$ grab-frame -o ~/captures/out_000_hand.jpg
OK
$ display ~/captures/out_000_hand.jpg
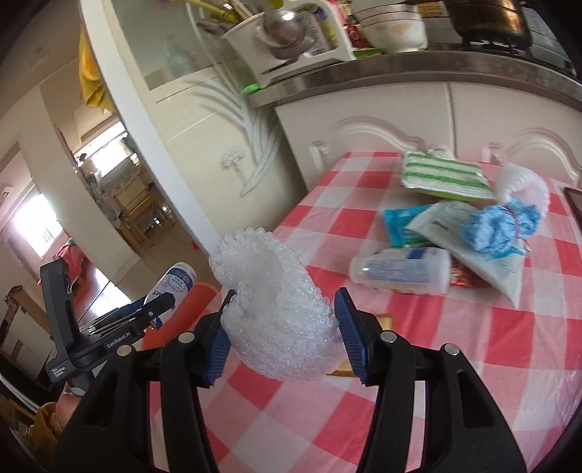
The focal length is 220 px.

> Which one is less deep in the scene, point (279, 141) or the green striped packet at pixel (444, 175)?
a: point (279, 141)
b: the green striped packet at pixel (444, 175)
b
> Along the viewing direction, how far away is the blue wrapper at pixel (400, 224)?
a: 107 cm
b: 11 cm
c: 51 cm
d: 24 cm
d
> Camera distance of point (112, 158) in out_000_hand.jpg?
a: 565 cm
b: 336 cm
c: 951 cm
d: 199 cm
b
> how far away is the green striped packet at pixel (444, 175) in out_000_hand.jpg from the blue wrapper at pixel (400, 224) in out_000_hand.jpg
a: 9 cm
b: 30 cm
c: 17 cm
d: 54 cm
a
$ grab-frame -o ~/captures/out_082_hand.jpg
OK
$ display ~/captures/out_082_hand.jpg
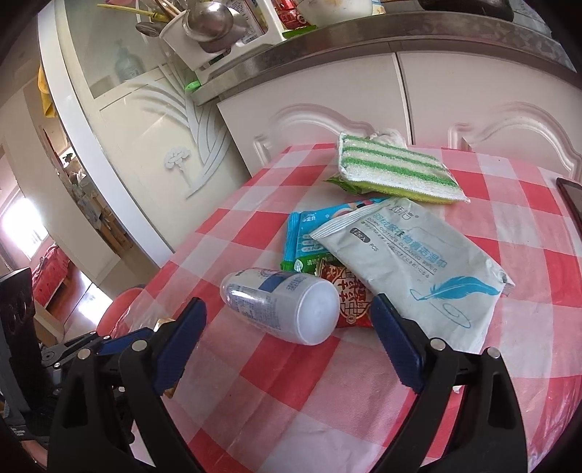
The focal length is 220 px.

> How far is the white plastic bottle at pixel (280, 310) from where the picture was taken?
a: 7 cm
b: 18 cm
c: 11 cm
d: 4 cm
c
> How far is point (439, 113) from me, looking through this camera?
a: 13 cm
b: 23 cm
b
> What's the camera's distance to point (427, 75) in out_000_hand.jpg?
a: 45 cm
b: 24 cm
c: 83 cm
b
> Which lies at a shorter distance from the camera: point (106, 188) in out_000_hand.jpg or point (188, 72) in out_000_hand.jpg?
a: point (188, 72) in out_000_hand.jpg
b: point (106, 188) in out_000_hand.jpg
a
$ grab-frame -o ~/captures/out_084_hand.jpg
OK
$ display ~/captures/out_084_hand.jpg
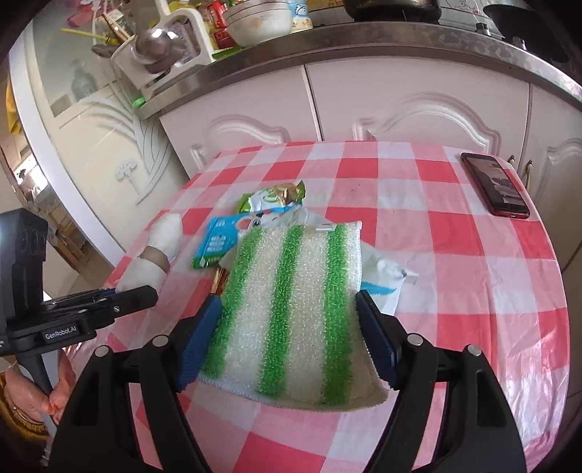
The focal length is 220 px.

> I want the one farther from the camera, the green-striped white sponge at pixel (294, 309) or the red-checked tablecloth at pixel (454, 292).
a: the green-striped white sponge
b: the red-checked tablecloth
b
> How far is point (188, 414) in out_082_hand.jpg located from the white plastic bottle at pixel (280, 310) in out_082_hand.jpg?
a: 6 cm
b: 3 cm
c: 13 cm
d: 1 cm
c
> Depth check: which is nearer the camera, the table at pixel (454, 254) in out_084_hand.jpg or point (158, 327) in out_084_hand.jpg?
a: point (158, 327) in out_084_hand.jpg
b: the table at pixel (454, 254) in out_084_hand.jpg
b
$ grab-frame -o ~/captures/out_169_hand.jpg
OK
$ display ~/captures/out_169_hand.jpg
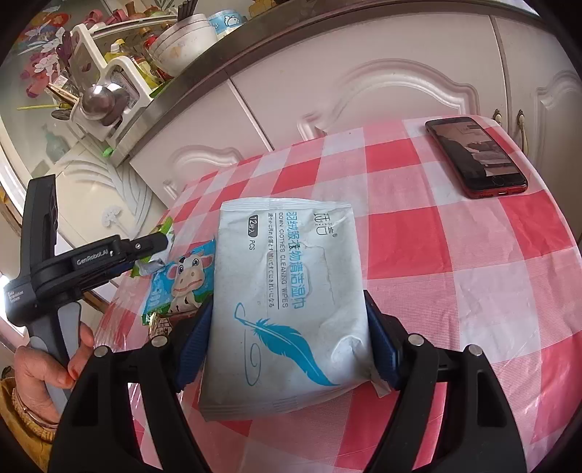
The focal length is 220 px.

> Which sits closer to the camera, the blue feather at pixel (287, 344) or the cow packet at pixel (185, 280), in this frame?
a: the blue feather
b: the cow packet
a
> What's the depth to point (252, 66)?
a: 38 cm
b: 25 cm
b
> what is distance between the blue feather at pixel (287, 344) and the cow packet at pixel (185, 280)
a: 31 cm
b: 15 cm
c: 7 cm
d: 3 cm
b
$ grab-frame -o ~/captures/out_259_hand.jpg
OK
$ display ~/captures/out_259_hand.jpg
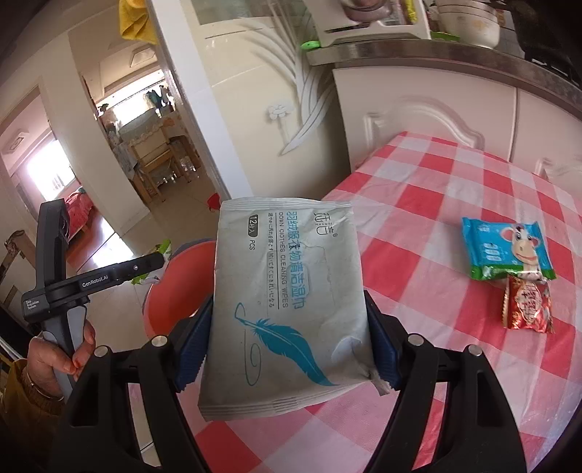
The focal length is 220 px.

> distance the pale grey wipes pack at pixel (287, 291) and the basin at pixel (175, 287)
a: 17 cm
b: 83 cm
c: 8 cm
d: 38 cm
d
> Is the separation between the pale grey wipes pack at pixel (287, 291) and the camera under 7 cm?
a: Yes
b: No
b
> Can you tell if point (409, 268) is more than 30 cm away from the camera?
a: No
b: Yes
a
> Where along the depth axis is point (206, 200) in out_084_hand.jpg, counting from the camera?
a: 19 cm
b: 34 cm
b
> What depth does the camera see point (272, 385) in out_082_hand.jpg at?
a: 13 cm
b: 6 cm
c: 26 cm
a
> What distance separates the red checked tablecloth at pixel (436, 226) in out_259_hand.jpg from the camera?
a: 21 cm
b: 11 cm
a
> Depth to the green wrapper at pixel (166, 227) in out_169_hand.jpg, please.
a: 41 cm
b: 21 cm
b
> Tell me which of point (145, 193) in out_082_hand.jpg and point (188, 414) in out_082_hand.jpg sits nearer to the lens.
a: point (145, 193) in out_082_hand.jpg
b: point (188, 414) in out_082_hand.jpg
b
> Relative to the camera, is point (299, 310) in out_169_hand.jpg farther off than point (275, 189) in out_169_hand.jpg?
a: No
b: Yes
a
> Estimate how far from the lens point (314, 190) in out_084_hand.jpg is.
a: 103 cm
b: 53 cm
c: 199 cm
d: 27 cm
d
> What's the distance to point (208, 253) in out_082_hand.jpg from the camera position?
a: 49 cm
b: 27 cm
b
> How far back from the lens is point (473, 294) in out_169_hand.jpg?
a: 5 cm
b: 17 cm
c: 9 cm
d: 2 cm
c
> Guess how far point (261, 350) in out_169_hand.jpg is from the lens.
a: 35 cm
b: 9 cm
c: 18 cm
b
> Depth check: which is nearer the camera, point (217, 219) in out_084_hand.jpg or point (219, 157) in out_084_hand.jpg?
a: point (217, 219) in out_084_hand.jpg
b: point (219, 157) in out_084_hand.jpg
a
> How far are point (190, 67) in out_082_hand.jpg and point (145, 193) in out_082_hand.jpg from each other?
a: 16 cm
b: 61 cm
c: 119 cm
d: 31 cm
d
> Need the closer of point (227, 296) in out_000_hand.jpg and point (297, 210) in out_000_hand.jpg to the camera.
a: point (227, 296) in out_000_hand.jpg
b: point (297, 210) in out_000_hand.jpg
a
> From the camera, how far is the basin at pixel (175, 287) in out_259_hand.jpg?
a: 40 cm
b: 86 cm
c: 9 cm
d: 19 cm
a
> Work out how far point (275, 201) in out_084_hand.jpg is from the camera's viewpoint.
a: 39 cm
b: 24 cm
b
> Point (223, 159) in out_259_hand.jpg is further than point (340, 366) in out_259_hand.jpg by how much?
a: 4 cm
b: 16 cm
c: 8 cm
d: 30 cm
d
